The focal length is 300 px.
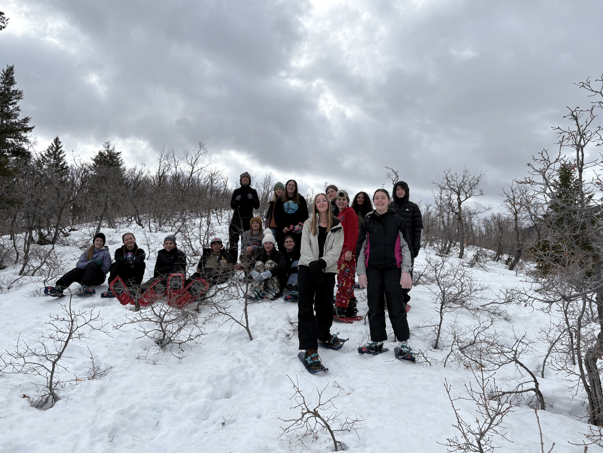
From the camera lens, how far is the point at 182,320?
376 centimetres

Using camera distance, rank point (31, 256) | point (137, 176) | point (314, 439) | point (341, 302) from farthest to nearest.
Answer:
point (137, 176) > point (31, 256) > point (341, 302) > point (314, 439)

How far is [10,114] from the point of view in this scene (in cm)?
2036

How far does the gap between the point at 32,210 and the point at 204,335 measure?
27.4 feet

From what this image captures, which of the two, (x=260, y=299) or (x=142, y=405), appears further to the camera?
(x=260, y=299)

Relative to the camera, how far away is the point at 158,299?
4183mm

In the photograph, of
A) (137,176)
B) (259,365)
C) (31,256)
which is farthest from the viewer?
(137,176)

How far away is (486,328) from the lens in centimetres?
365

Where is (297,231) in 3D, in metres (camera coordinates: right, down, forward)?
(-0.07, 0.09, 5.69)

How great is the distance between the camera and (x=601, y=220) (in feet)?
8.09

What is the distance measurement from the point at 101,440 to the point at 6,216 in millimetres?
10974

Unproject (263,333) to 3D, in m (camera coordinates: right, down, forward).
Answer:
(-0.53, 1.48, 4.17)

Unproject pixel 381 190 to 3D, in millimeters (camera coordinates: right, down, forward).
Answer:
(975, -446, 3684)

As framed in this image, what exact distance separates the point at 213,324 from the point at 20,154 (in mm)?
16821

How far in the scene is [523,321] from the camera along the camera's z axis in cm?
578

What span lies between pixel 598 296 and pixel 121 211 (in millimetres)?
15896

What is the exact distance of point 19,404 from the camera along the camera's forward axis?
240cm

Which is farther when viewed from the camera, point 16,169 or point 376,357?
point 16,169

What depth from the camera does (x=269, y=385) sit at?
3.08 metres

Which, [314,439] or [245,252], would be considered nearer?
[314,439]

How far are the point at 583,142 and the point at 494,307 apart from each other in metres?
4.01

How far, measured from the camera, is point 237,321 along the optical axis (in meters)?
3.88

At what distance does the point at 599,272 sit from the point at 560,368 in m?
1.23
